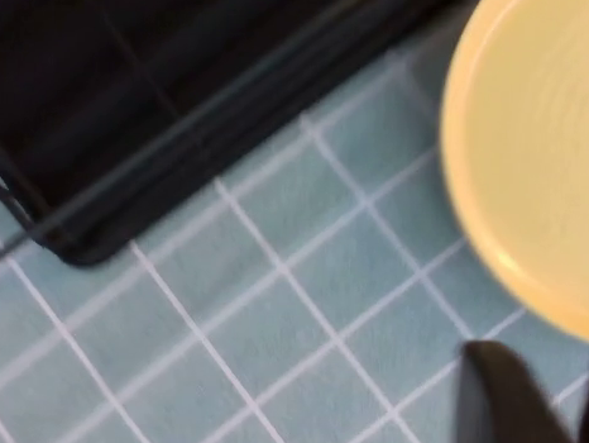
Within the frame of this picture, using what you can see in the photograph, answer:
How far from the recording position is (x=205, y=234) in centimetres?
38.0

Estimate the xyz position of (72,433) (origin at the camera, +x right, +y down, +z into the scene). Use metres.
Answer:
(-0.106, 0.102, 0.369)

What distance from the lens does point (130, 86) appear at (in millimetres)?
375

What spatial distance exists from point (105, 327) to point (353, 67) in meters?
0.18

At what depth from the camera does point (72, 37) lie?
377 millimetres

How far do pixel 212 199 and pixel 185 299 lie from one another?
51 mm

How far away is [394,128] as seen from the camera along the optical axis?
0.39 meters

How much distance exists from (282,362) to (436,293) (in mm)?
83

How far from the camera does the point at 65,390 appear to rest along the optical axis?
0.37m

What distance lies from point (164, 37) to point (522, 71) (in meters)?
0.17

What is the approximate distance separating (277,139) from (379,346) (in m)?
0.11

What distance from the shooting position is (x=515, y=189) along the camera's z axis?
36.2 centimetres

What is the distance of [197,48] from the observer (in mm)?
378

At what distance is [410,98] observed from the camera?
38.8 centimetres

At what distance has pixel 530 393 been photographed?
9.7 centimetres

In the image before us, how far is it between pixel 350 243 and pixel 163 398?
11.8cm

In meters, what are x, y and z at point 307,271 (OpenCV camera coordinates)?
(0.007, 0.025, 0.380)

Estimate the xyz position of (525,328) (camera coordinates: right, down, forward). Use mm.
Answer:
(111, 52, 381)
